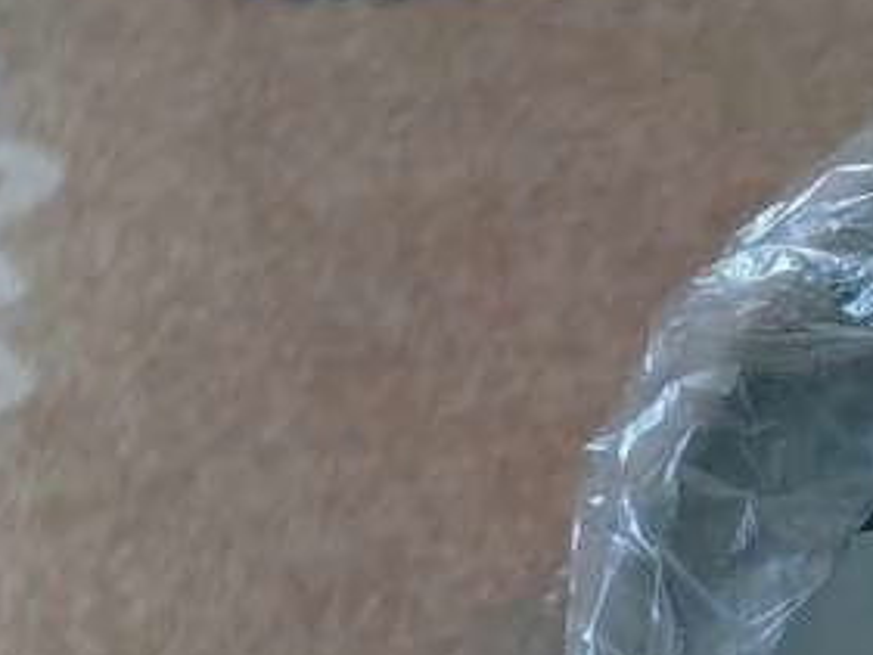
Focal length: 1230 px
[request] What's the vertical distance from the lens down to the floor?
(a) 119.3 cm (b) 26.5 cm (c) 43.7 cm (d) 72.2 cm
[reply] c
